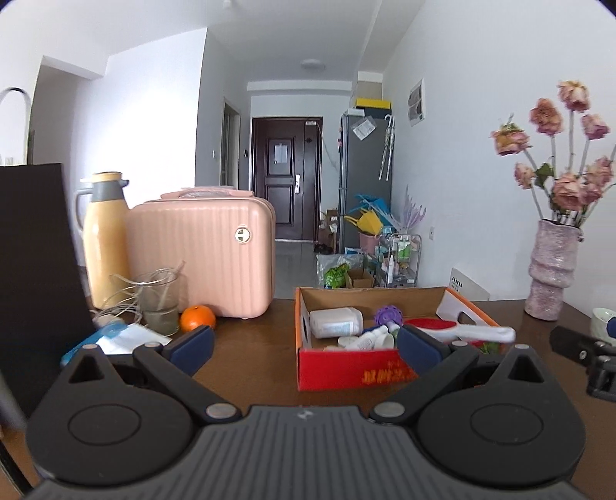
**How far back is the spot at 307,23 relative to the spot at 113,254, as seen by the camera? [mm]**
1657 millimetres

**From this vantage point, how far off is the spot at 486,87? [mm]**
1012 millimetres

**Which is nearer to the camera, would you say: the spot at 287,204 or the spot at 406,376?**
The spot at 406,376

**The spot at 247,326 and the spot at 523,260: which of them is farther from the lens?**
The spot at 523,260

